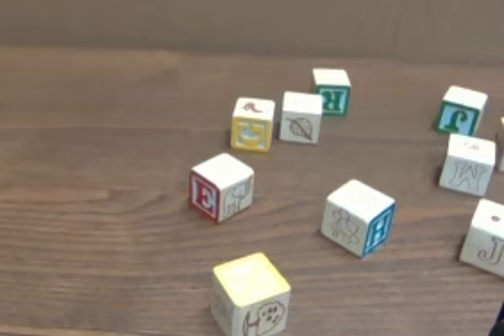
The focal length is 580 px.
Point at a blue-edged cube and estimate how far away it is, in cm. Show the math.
Location: (360, 208)
Opposite edges: (328, 204), (389, 234)
Apparent span = √((389 − 328)² + (234 − 204)²) = 68 px
Actual span ≈ 4.2 cm
Distance from the camera = focal length × actual span / apparent span = 580 × 4.2 / 68 = 35.8 cm
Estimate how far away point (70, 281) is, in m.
0.330
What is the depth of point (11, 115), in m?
0.497
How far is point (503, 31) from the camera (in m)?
0.587
